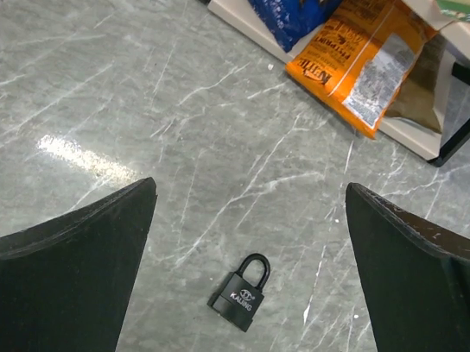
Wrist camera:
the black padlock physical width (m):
0.05
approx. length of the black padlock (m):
0.09
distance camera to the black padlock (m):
0.41
